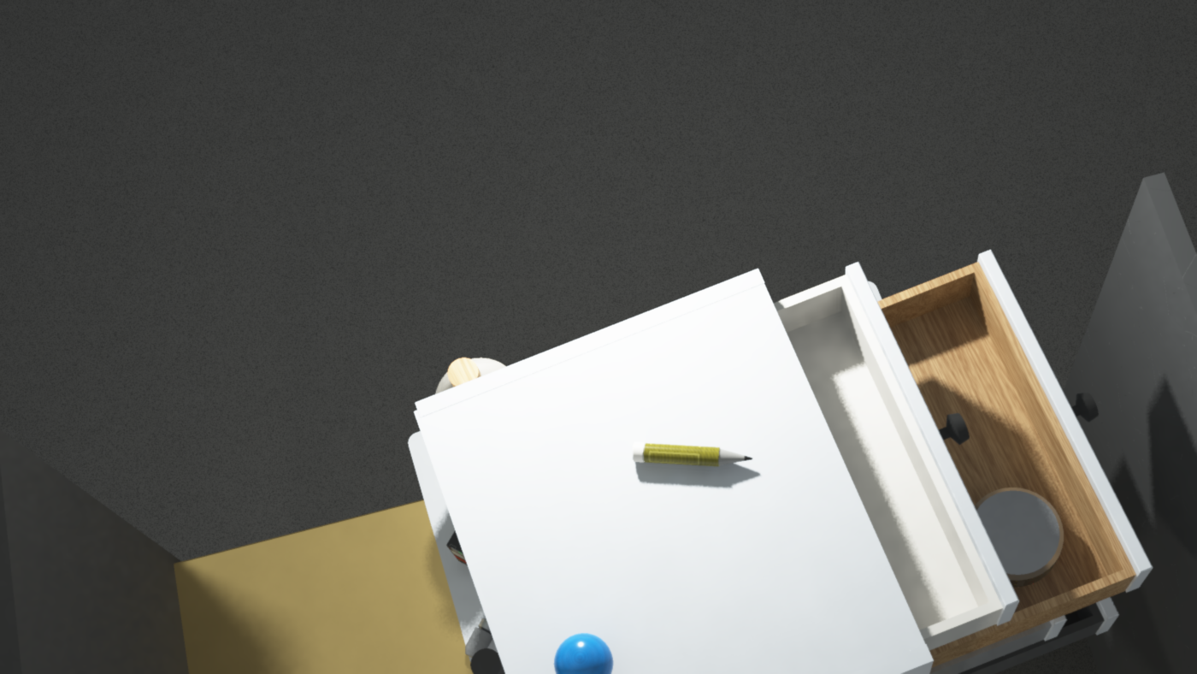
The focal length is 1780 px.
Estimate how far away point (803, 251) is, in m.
2.724
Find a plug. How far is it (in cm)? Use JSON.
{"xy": [479, 638], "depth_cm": 192.0}
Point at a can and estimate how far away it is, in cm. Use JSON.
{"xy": [1022, 533], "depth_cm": 158.2}
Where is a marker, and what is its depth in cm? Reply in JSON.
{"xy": [684, 454], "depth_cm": 147.4}
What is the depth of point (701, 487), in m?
1.479
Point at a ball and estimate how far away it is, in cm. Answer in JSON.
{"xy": [583, 655], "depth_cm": 139.2}
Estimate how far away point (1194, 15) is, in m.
2.789
